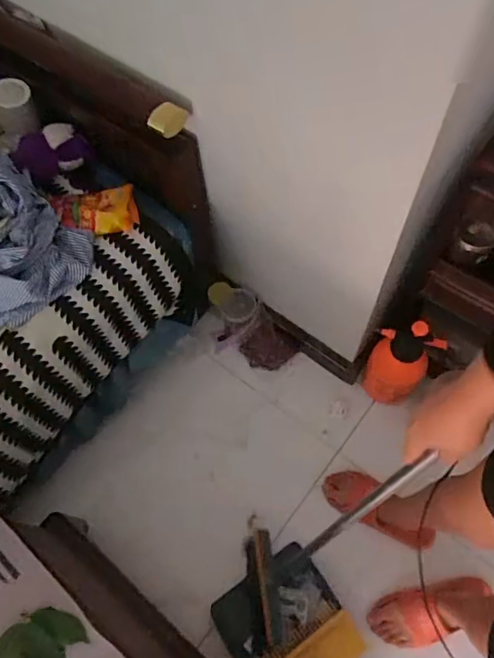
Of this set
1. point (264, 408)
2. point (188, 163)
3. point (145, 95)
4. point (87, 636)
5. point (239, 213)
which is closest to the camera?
point (87, 636)

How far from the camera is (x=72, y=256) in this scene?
1.010 m

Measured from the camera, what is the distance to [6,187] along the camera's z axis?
95.2 cm

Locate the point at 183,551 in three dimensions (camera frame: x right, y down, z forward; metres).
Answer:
(-0.155, 0.545, 1.210)

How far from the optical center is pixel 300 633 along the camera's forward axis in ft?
3.437

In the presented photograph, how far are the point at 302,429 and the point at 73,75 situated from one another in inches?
37.78

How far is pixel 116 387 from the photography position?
1288 millimetres

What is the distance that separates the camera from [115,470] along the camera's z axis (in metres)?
1.250

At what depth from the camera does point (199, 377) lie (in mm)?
1370

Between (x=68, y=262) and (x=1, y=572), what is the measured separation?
56.9cm

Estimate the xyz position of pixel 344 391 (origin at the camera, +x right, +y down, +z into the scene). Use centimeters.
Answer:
(26.9, 17.1, 135.5)

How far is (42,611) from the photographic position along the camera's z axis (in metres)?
0.682

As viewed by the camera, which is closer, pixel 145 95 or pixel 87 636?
pixel 87 636

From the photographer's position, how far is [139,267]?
104.1cm

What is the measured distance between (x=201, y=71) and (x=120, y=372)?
2.537 ft

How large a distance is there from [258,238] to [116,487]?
2.361 ft

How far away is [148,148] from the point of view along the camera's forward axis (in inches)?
38.97

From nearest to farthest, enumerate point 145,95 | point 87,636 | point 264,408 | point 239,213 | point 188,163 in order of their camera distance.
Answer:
point 87,636 → point 145,95 → point 188,163 → point 239,213 → point 264,408

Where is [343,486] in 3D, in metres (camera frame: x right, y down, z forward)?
(0.239, 0.388, 1.217)

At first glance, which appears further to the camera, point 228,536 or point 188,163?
point 228,536

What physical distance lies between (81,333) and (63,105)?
1.616ft

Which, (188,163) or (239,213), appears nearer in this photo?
(188,163)

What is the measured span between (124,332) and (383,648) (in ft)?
3.013
